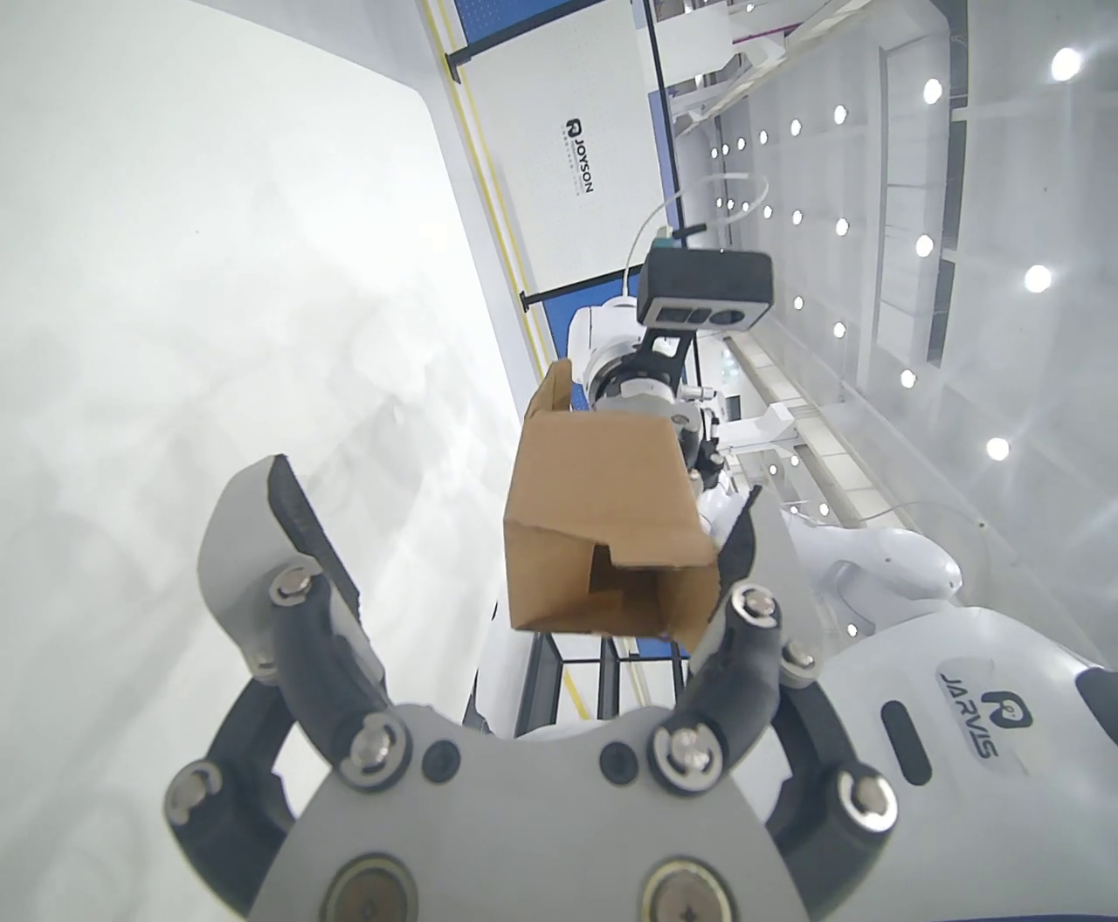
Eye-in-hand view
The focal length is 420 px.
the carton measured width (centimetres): 7.9
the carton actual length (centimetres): 11.3
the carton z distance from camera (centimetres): 16.3
